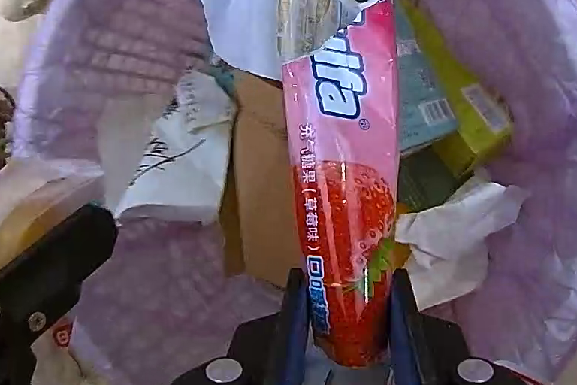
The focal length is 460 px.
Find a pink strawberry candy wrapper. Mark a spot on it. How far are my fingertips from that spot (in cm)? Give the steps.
Where the fingertips would meet: at (354, 293), depth ≈ 12.9 cm
Pink strawberry candy wrapper: at (341, 91), depth ≈ 11.0 cm
Forward = object depth − fingertip depth = 11.0 − 12.9 = -1.9 cm
Right of the fingertips ≈ -0.3 cm
Down from the fingertips ≈ -5.5 cm
Total distance = √(forward² + right² + down²) = √((-1.9)² + (-0.3)² + (-5.5)²) = 5.8 cm
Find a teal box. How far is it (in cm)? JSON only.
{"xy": [424, 115], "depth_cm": 18.9}
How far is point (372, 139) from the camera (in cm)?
11.2
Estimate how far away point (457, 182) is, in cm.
22.5
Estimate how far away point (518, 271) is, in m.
0.16
